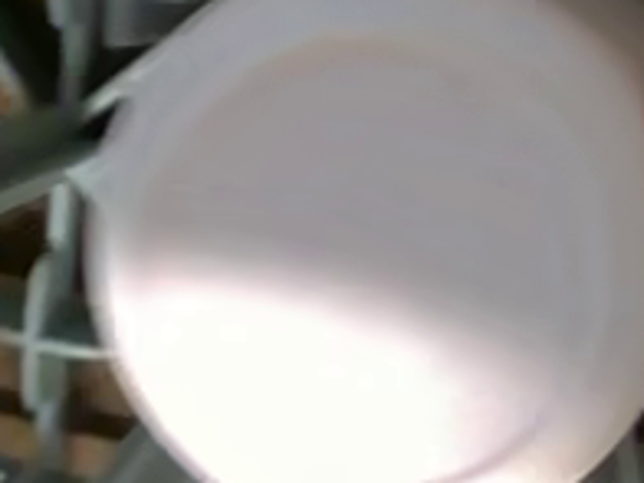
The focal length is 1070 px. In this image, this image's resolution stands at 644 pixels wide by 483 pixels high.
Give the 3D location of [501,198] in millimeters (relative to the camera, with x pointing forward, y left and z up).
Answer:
(95, -16, 4)

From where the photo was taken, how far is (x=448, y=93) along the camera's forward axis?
0.309 ft

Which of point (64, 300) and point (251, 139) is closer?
point (251, 139)

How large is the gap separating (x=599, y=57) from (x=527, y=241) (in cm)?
1.8

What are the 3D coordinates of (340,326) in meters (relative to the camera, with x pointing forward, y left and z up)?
(0.098, -0.002, -0.008)

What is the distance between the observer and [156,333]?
103 millimetres

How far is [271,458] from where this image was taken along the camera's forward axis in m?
0.104

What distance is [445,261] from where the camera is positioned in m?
0.095

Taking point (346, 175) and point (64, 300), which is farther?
point (64, 300)

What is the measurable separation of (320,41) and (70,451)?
15.6 cm

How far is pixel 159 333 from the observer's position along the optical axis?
103mm

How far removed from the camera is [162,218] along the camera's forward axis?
0.328 ft

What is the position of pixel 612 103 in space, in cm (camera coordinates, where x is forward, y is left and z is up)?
(9.5, -2.5, 1.2)

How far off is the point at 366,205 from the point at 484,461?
0.086 feet

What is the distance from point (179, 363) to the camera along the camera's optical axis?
0.103 metres

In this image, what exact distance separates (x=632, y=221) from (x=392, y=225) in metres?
0.021

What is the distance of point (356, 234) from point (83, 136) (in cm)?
11.3

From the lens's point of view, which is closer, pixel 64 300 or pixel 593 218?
pixel 593 218

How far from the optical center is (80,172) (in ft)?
0.632

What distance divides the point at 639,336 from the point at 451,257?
0.019 m

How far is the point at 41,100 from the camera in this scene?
0.203 metres
